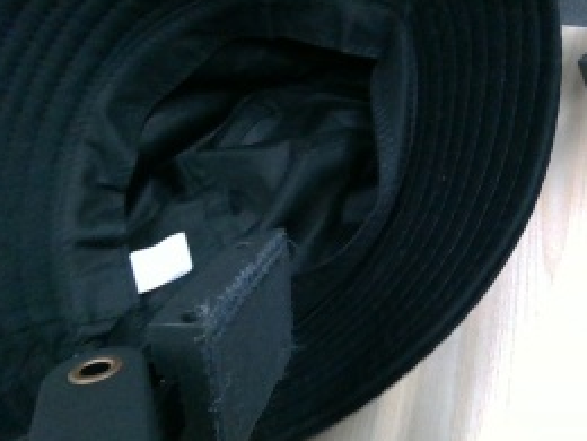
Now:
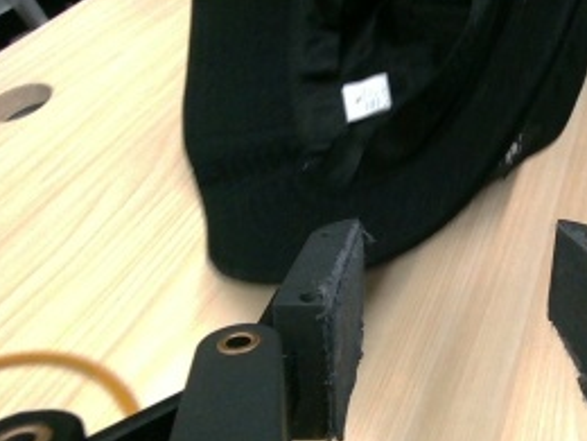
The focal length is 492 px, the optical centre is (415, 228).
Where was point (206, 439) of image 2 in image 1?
on the gripper
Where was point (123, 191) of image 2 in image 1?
out of view
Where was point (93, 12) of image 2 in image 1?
out of view
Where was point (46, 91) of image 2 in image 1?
out of view
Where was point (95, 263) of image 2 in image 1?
out of view
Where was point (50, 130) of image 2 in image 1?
out of view
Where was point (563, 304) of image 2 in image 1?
on the gripper
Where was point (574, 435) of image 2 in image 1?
out of view
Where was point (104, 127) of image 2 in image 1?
out of view
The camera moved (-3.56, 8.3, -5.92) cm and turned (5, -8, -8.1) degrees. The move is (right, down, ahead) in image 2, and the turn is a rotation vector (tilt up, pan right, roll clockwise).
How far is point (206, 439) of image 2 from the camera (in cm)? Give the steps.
In image 1: it moves with the camera, so can't triangulate
Depth by eye ≈ 5.2 cm
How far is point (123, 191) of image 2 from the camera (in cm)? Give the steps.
In image 1: out of view, so can't triangulate
Depth by eye ≈ 30.4 cm
